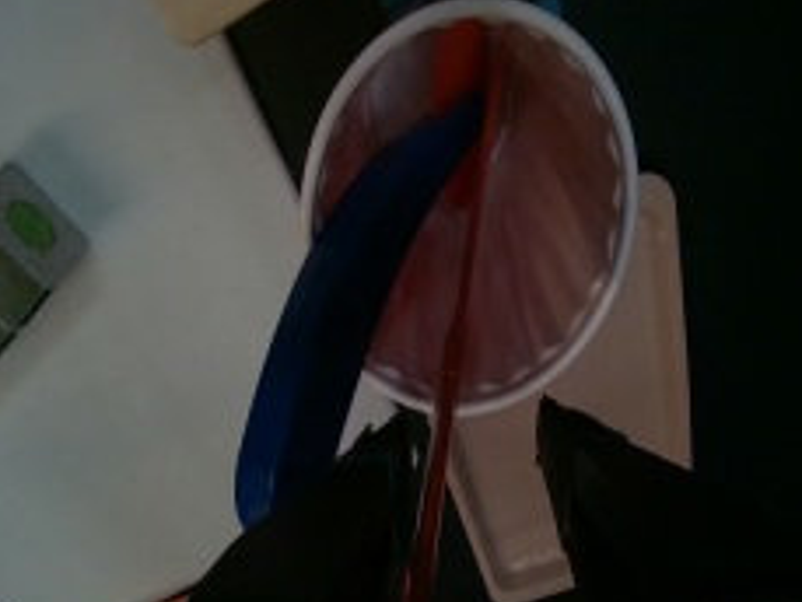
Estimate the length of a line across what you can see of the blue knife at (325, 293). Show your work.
Real span ≈ 2.2 cm
Edges: (295, 280), (375, 316)
Span in pixels = √((375 - 295)² + (316 - 280)²) = 88 px
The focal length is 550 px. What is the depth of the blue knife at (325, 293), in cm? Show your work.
Distance = focal length · real span / span in pixels = 550 · 2.2 / 88 = 13.8 cm
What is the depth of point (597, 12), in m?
0.216
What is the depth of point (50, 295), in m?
0.240
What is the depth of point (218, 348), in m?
0.263
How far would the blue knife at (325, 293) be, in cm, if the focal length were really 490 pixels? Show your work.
Distance = focal length · real span / span in pixels = 490 · 2.2 / 88 = 12.2 cm
